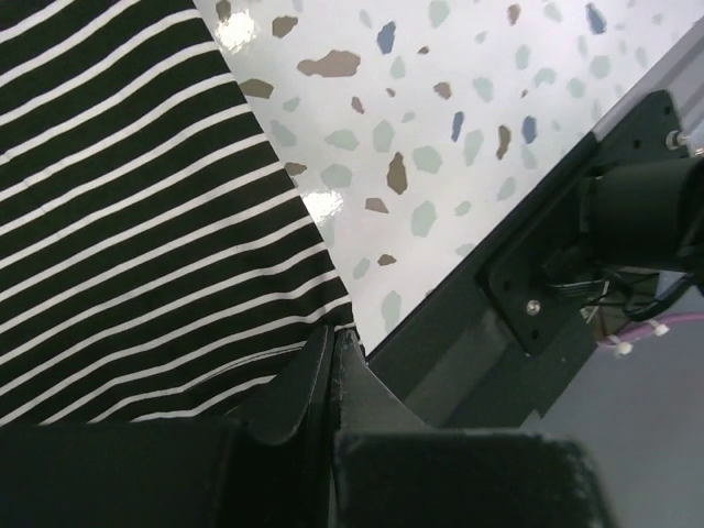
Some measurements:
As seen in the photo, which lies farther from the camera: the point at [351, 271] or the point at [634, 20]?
point at [634, 20]
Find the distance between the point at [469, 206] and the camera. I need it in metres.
0.240
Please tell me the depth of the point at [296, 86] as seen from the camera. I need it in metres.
0.190
